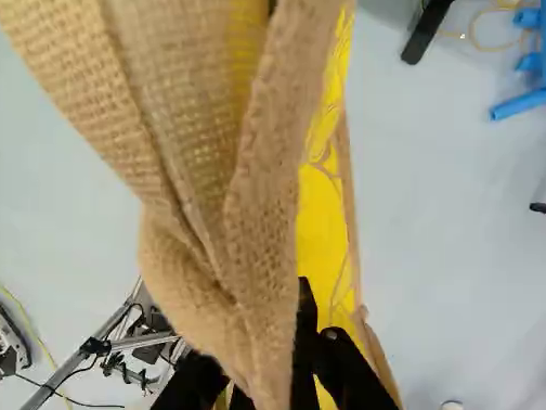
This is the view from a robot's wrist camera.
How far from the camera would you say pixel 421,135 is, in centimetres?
104.7 centimetres

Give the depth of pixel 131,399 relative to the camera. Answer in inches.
59.3 inches

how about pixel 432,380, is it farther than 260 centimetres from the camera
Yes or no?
No

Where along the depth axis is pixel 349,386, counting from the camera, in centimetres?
9.7 centimetres

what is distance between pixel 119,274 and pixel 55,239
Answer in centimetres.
35.8 centimetres

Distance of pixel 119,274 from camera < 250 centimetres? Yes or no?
Yes

